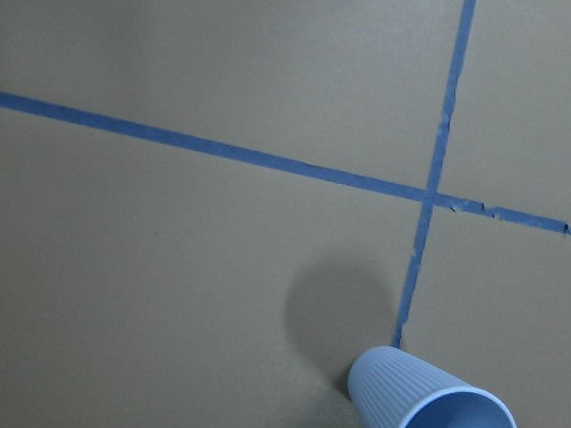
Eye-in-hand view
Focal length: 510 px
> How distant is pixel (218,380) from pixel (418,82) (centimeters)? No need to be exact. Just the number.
27
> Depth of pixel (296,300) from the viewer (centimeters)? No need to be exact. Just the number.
38
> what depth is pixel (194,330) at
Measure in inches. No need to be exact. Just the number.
14
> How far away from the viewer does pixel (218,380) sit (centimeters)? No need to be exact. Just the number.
37
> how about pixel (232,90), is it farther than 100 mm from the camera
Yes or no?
Yes
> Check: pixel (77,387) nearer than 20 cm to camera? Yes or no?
No
